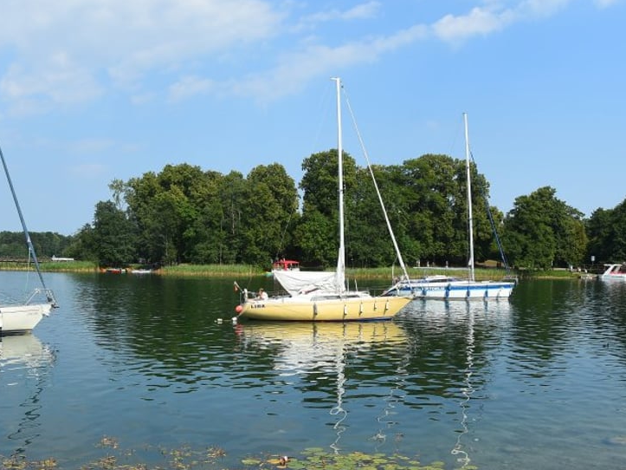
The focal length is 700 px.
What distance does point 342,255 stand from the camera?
53.3 m

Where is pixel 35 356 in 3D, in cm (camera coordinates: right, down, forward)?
(-1413, 623, 3527)

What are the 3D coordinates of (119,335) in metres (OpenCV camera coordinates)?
(-12.28, 6.40, 44.10)

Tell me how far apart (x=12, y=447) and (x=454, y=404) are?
14.7 meters

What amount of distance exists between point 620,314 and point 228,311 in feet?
117

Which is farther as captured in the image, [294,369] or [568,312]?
[568,312]

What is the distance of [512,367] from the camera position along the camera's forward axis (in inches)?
1323

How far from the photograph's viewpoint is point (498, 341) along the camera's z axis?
144 feet

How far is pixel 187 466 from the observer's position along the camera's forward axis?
1709cm

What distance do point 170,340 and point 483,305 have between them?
39.9 m

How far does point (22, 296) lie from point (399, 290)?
138 ft

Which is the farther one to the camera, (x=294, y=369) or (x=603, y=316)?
(x=603, y=316)

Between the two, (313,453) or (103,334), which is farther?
(103,334)

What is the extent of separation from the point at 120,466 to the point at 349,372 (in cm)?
1594

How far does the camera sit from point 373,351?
38.2m

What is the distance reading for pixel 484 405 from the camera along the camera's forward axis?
24840 mm

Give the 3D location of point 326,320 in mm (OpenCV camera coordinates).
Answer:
(1021, 6345, 51346)

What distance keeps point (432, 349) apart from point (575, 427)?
18.0m

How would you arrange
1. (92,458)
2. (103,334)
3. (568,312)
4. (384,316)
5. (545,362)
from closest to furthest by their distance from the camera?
(92,458), (545,362), (103,334), (384,316), (568,312)

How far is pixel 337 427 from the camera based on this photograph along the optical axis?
844 inches

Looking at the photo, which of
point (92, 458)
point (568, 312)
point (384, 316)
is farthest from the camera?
point (568, 312)

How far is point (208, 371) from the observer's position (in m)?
31.2

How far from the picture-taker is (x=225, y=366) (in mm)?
32728
